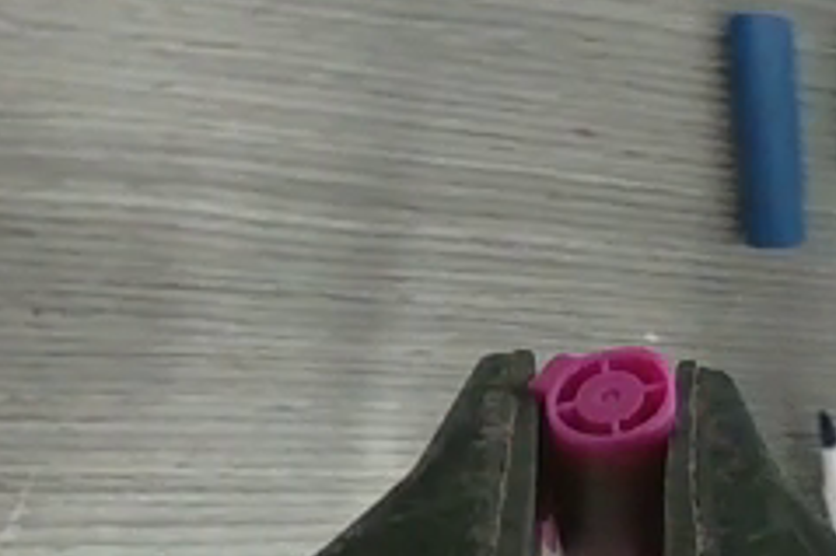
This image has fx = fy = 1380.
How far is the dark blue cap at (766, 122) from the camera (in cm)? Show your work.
True size ≈ 4.1 cm
Edges: (760, 14), (774, 247)
Size in the image = √((774 − 760)² + (247 − 14)²) = 233 px
Depth = focal length × true size / size in the image = 1380 × 4.1 / 233 = 24.3 cm
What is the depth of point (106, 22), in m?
0.196
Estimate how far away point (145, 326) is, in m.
0.202
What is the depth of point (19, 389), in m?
0.194
